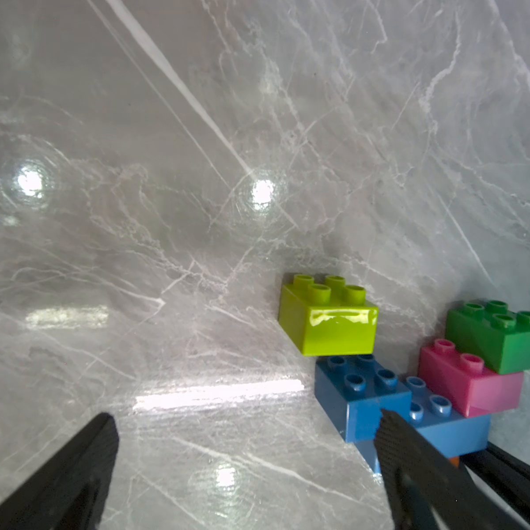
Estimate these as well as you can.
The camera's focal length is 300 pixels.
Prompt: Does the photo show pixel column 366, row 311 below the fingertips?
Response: No.

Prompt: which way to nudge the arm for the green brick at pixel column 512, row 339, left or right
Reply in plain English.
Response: The answer is right.

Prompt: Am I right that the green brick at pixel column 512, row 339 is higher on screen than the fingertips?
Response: Yes.

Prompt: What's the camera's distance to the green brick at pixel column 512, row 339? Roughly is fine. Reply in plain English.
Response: Looks like 5 in.

